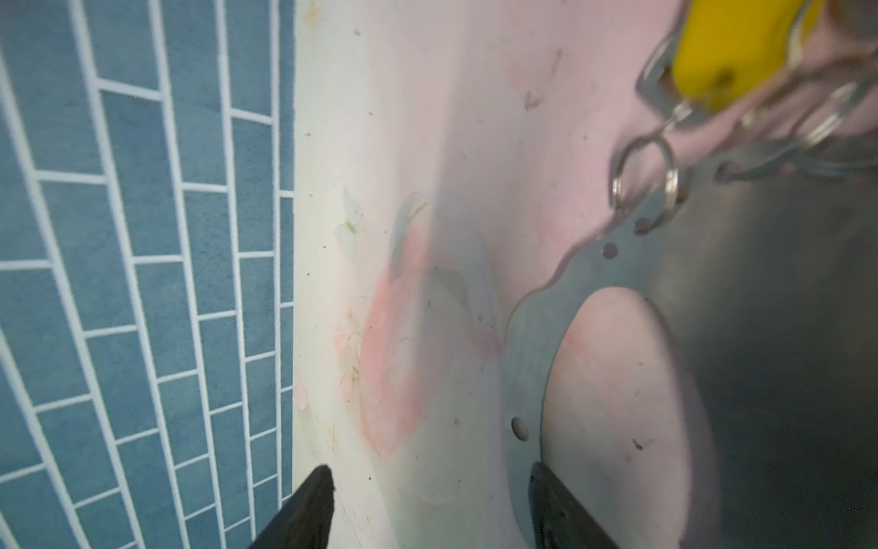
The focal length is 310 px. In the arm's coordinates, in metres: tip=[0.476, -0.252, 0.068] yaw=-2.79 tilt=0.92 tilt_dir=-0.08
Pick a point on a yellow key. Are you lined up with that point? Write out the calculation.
Yellow key: at (732, 47)
Spot straight below the gripper: (520, 420)
Offset right in the picture: about 0.054 m
Offset up in the picture: about 0.106 m
Picture right, in the arm's axes = (cos(yaw), sin(yaw)) = (cos(-2.79), sin(-2.79)) = (-0.939, -0.344)
Picture up, in the arm's axes = (-sin(yaw), cos(yaw)) = (0.344, -0.939)
Move = offset right * picture right + offset up * picture up = 0.054 * (-0.939, -0.344) + 0.106 * (0.344, -0.939) = (-0.014, -0.118) m
New position = tip + move = (0.476, -0.252) + (-0.014, -0.118) = (0.462, -0.370) m
Length of the move = sqrt((-0.014)^2 + (-0.118)^2) = 0.119 m
Lined up (within 0.02 m)? 0.119 >= 0.02, so no
